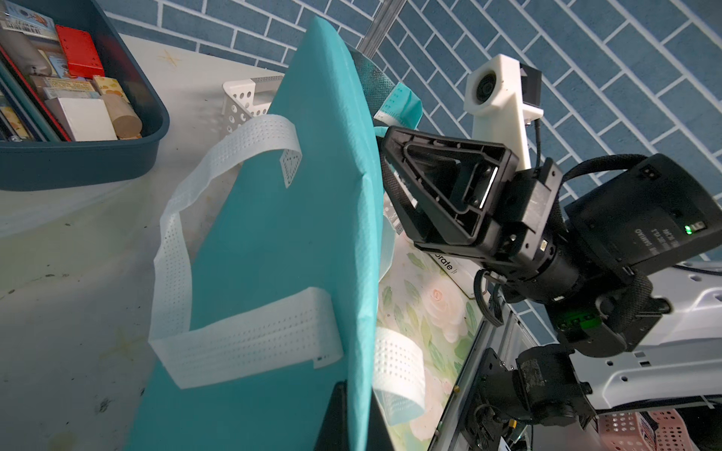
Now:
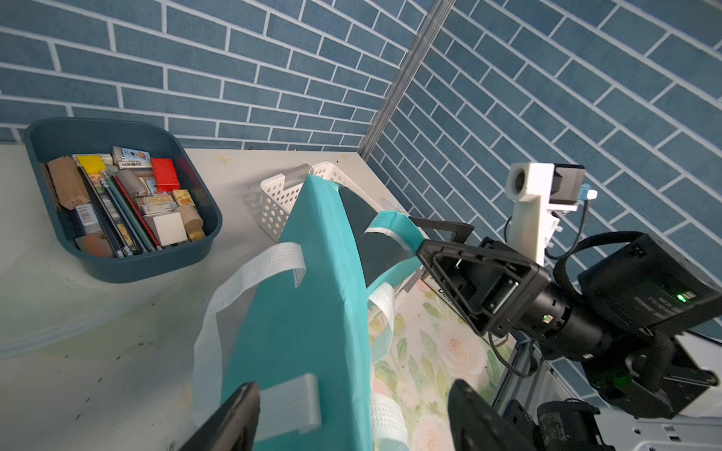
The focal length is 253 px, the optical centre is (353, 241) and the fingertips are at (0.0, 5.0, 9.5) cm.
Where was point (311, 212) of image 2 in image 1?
[315, 64]
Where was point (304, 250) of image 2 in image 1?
[298, 129]
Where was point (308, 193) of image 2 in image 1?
[312, 39]
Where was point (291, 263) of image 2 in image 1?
[281, 142]
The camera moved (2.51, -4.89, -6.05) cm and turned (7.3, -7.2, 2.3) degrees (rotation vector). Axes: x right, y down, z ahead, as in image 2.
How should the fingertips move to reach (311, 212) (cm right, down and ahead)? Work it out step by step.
Match in image 1: (315, 64)
Lens distortion: small
With the camera's turn undone = (315, 64) rotated by (-7.3, 7.2, -2.3) degrees = (343, 111)
Parallax in y = 111 − 212 = -101 px
Pixels from centre = 111 − 241 = -130 px
Depth = (focal length × move down − pixels from centre × move ahead) ÷ parallax = (253 × (-4.89) − (-130) × (-6.05)) ÷ (-101) = (-1237.17 − 786.5) ÷ (-101) = -2023.67 ÷ (-101) = 20.0 cm
Right of the camera ≈ -3.3 cm
Down from the camera ≈ -2.1 cm
Offset = (right, down, depth) − fingertips = (-3.3, -2.1, 20.0) − (0.0, 5.0, 9.5) = (-3.3, -7.1, 10.5) cm
If I closed now, would that point be between the fingertips? no
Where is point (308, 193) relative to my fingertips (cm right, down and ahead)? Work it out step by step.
Match in image 1: (312, 39)
Lens distortion: small
With the camera's turn undone = (312, 39) rotated by (-7.3, 7.2, -2.3) degrees = (340, 90)
Parallax in y = 90 − 193 = -103 px
Pixels from centre = 90 − 241 = -151 px
Depth = (focal length × move down − pixels from centre × move ahead) ÷ parallax = (253 × (-4.89) − (-151) × (-6.05)) ÷ (-103) = (-1237.17 − 913.55) ÷ (-103) = -2150.72 ÷ (-103) = 20.9 cm
Right of the camera ≈ -3.7 cm
Down from the camera ≈ -3.7 cm
Offset = (right, down, depth) − fingertips = (-3.7, -3.7, 20.9) − (0.0, 5.0, 9.5) = (-3.7, -8.7, 11.4) cm
If I closed now, would that point be between the fingertips? no
